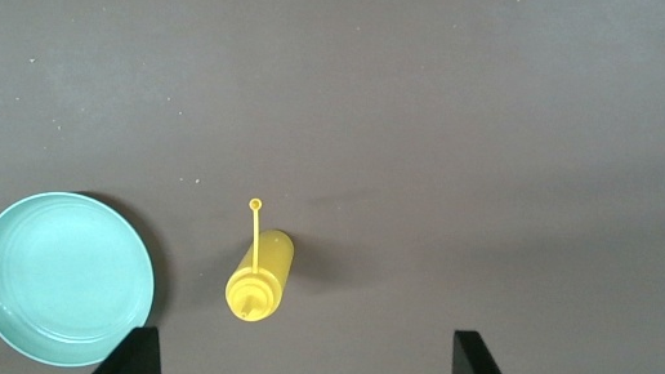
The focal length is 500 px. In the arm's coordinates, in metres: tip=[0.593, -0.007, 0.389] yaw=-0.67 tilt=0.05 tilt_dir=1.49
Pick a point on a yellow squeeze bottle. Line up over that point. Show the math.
Yellow squeeze bottle: at (254, 292)
Going straight down, the gripper lands at: (341, 188)
Error right in the image ~ -0.069 m
Error up in the image ~ -0.067 m
Image right, in the arm's axes = (cos(yaw), sin(yaw)) = (cos(-0.67), sin(-0.67)) = (0.784, -0.621)
Image up, in the arm's axes = (-sin(yaw), cos(yaw)) = (0.621, 0.784)
Move = error right * image right + error up * image up = -0.069 * (0.784, -0.621) + (-0.067) * (0.621, 0.784) = (-0.096, -0.010) m
Goal = tip + move = (0.593, -0.007) + (-0.096, -0.010) = (0.497, -0.017) m
Length of the move = sqrt((-0.096)**2 + (-0.010)**2) = 0.097 m
Lined up before moving (within 0.02 m)? 0.097 >= 0.02, so no
